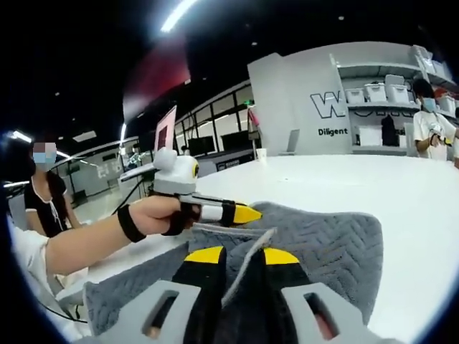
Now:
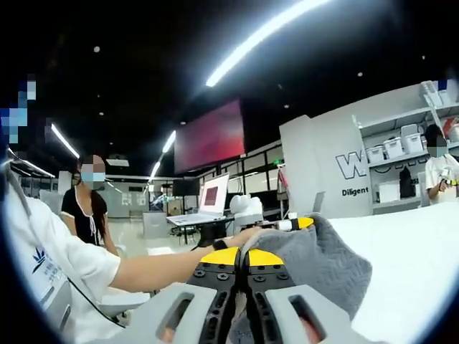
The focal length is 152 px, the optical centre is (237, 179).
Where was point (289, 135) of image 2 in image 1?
[258, 74]
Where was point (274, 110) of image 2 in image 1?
[241, 48]
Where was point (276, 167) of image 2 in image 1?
[246, 107]
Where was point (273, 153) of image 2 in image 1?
[243, 93]
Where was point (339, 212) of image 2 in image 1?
[315, 150]
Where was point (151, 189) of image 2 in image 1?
[123, 152]
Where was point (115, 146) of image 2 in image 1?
[79, 121]
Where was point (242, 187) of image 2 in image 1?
[213, 131]
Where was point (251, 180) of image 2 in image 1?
[221, 123]
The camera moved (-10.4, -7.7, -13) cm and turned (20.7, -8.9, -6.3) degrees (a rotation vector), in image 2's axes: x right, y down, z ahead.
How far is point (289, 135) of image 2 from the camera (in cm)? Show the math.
In image 1: (258, 74)
Lens distortion: too large to triangulate
Estimated depth ~ 298.2 cm
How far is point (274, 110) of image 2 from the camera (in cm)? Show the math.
In image 1: (241, 48)
Lens distortion: too large to triangulate
Estimated depth ~ 276.7 cm
